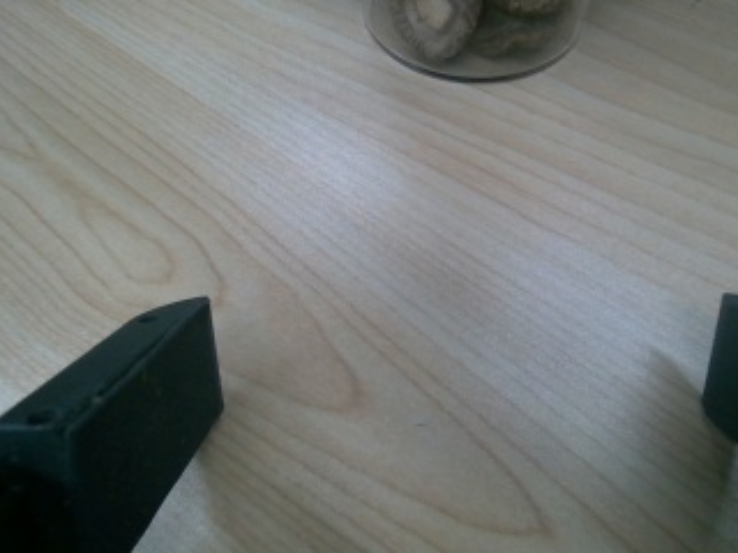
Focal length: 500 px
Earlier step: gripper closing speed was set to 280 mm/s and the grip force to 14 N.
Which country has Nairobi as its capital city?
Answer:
Kenya
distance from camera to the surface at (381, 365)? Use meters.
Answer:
0.083
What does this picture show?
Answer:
Two dark gripper fingers reach over a pale wooden surface, with part of a clear container holding brown, wrinkled items at the top edge.
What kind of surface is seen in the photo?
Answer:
It is a light surface with a wood-grain pattern.
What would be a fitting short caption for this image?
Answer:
Robot gripper above a tabletop
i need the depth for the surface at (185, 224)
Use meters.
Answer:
0.099
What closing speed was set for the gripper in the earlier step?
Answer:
280 mm/s
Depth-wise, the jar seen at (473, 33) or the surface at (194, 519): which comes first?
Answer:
surface at (194, 519)
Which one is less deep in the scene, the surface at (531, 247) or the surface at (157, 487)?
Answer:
surface at (157, 487)
